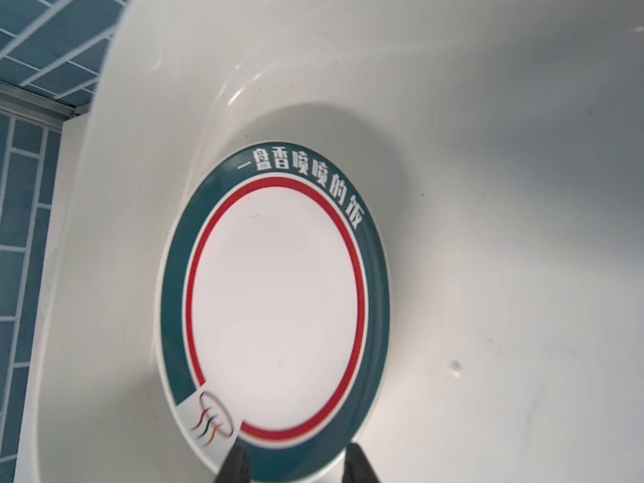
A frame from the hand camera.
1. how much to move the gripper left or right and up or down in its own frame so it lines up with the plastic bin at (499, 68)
right 98 millimetres; up 77 millimetres
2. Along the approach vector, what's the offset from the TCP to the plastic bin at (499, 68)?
approximately 125 millimetres
